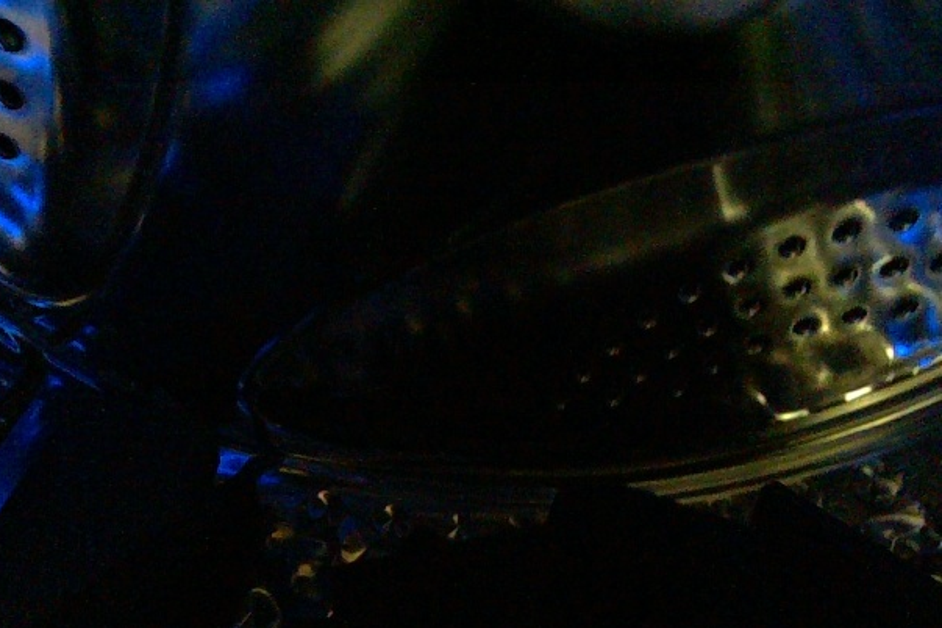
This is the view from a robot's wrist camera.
Input: Please report the left/right offset of the perforated steel drum at 850,266 from the gripper.
(1) 140 mm to the left
(2) 140 mm to the right
Output: 2
Input: What's the along-axis gap between the gripper tips and the perforated steel drum at 850,266?
(1) 138 mm
(2) 92 mm
(3) 61 mm
Output: 1
